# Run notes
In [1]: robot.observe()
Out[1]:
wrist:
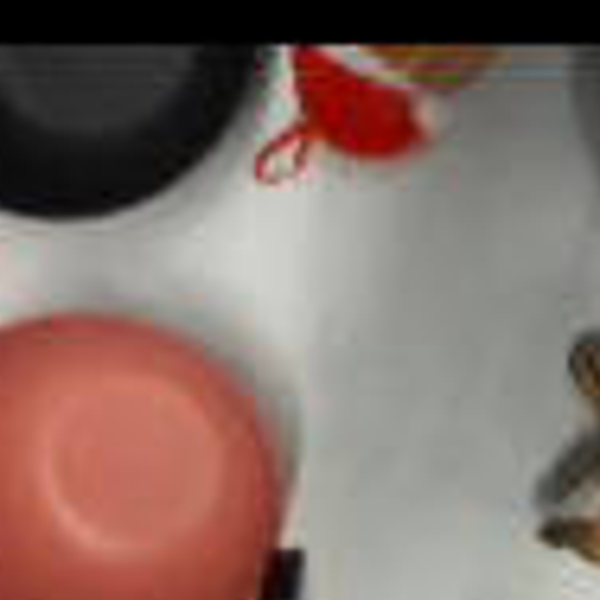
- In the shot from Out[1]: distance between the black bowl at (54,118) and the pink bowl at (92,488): 18.4 cm
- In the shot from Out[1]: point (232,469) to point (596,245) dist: 21.5 cm
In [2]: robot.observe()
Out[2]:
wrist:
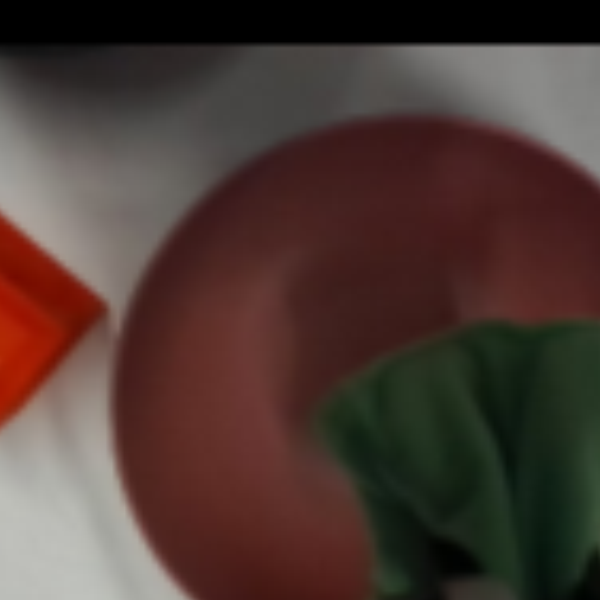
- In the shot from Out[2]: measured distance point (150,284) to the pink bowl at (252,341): 5.7 cm
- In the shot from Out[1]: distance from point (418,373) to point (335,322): 5.0 cm
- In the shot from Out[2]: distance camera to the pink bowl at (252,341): 27.3 cm
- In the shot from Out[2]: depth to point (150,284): 22.6 cm
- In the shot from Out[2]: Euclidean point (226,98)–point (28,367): 11.0 cm
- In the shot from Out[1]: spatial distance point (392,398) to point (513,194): 11.7 cm
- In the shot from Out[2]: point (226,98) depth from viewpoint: 27.7 cm
